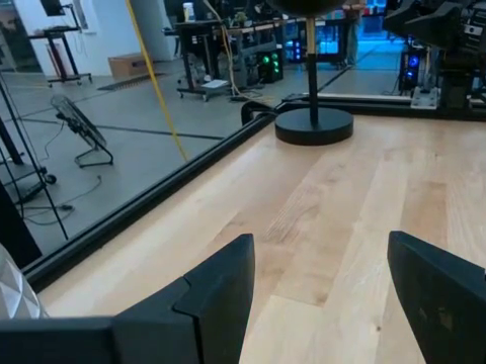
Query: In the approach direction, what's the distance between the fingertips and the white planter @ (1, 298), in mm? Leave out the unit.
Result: 23
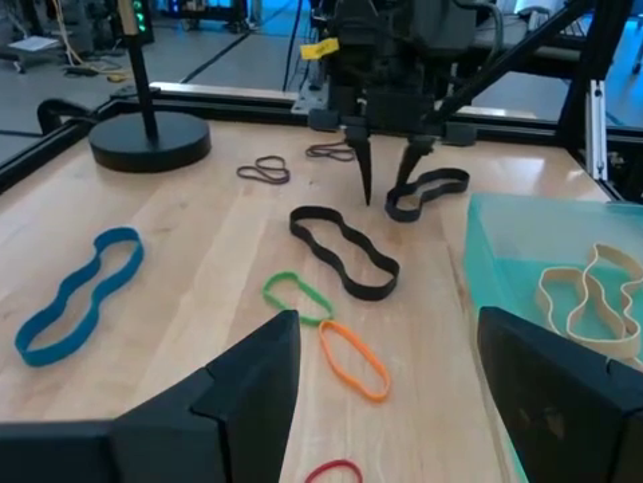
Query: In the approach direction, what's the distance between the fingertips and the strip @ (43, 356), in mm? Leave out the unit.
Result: 151
